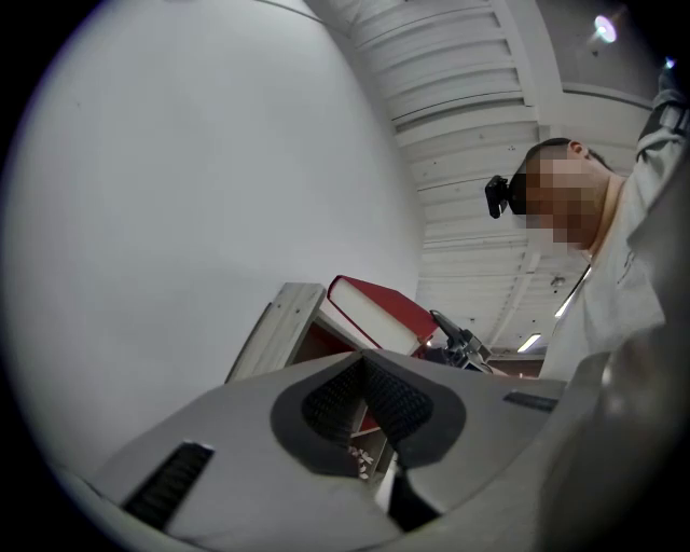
Question: How far does the camera sit from the spot at <486, 276>? Use millimetres.
Answer: 1903

Question: What depth does the camera see the spot at <245, 322> at? Use millimetres.
Answer: 270

Question: Camera-to-spot at <216, 221> range? Use millimetres.
Answer: 227

Question: Guess how far the spot at <487, 267> is from the lens. Use millimetres.
Answer: 1790

Question: depth of the spot at <381, 166>
Use millimetres.
Answer: 779

